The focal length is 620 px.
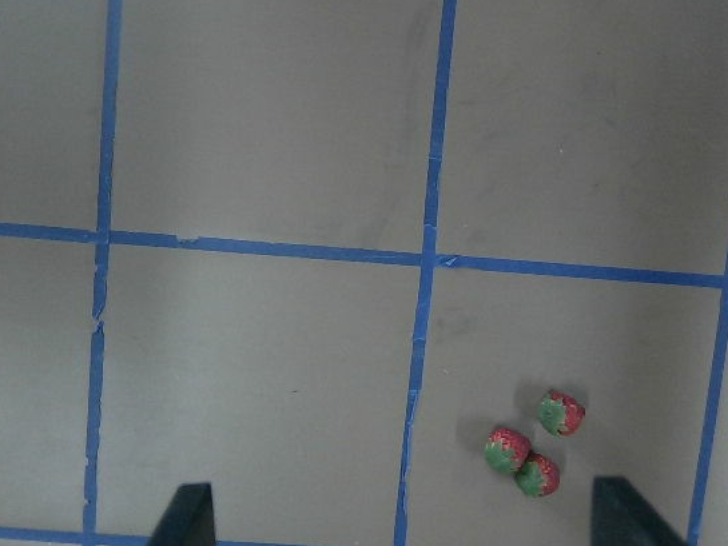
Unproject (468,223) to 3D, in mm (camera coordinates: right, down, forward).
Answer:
(78, -37, 469)

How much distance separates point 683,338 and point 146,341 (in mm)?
414

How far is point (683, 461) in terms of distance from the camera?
0.50 metres

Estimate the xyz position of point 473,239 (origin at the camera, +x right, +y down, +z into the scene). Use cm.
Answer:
(8.3, -2.5, 47.1)

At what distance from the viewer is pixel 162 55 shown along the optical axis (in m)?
0.45

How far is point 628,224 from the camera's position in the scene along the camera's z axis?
1.560 feet

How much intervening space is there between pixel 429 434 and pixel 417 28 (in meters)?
0.31

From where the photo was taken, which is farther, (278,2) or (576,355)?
(576,355)

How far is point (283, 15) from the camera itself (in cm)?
44.7

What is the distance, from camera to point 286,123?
0.46 metres

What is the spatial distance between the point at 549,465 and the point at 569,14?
335 millimetres

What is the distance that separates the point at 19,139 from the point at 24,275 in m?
0.10

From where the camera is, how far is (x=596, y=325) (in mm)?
483

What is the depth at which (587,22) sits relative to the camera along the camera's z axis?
0.46 m

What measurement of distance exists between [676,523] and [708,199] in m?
0.26

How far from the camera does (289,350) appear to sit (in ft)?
1.55

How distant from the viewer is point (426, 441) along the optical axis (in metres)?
0.49

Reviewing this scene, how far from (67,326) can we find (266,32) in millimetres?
263

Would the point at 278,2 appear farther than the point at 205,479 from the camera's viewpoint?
No

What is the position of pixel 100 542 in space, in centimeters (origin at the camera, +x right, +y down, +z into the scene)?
(-20.6, 21.1, 48.0)

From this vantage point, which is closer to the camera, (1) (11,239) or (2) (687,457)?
(1) (11,239)
